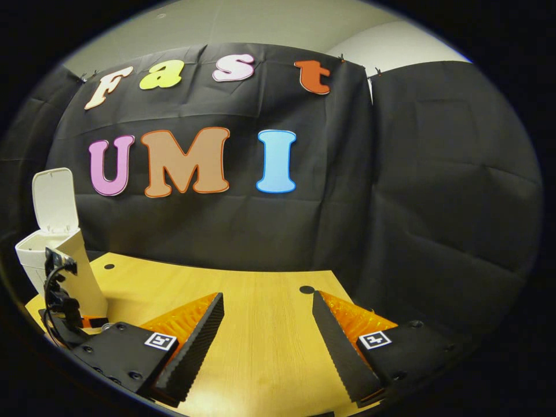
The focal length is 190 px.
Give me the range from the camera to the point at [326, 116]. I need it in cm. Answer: 75.3
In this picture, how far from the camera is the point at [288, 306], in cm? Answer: 49.4
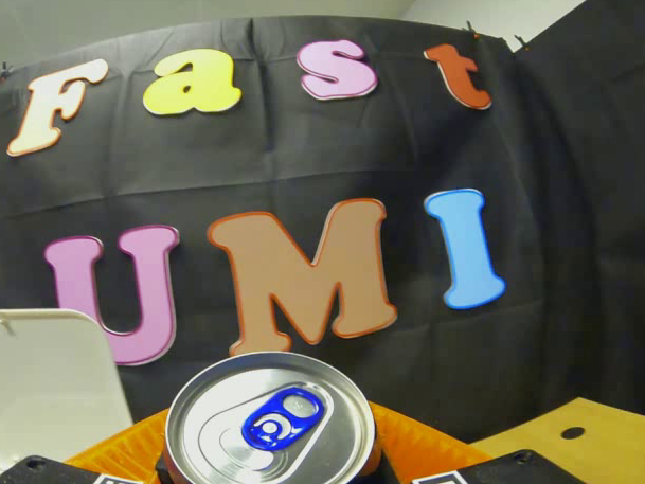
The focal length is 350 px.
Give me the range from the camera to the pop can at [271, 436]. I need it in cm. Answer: 9.4
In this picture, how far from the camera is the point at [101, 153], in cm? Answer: 58.8
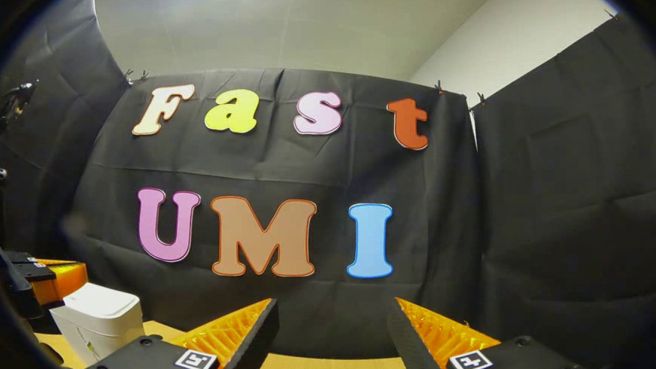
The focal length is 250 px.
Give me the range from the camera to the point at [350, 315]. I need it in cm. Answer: 70.7
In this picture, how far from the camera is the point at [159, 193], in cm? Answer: 78.9
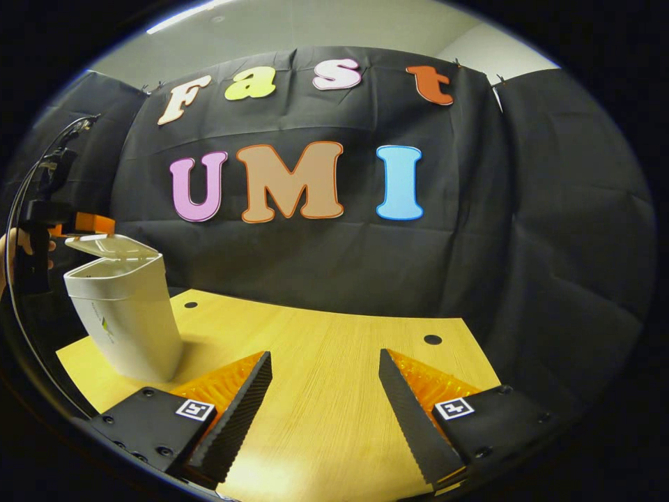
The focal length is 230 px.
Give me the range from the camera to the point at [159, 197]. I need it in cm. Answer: 75.1
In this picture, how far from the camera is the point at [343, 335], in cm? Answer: 58.6
